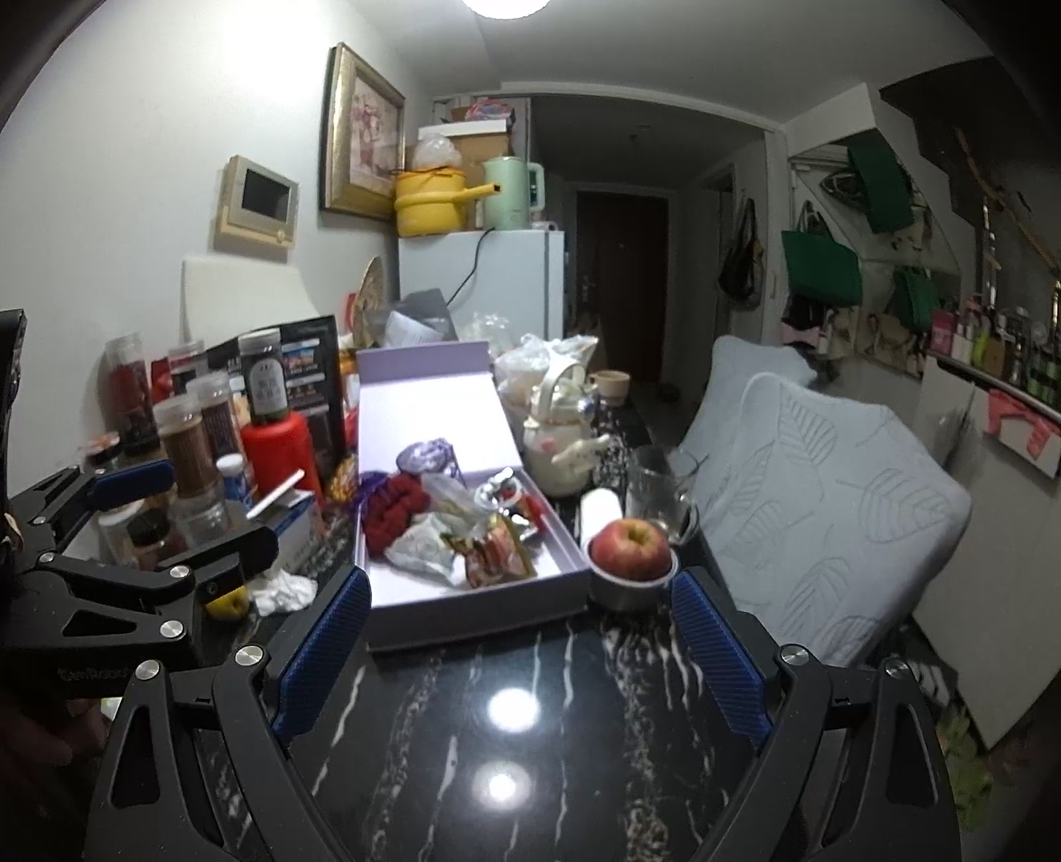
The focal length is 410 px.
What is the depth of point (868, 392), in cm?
165.8
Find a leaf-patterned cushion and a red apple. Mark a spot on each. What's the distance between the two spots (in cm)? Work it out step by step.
Leaf-patterned cushion: pixel (834, 519), depth ≈ 39.2 cm
Red apple: pixel (631, 549), depth ≈ 36.1 cm
Offset across the image ≈ 28.5 cm
Depth offset = 39.2 - 36.1 = 3.1 cm
Straight-line distance = sqrt(offset across the image^2 + depth offset^2) = sqrt(28.5^2 + 3.1^2) = 28.7 cm
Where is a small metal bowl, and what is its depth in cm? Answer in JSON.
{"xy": [617, 594], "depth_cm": 36.7}
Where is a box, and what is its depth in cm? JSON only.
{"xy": [429, 390], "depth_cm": 64.8}
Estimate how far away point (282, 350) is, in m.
0.526
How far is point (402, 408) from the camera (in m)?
0.611
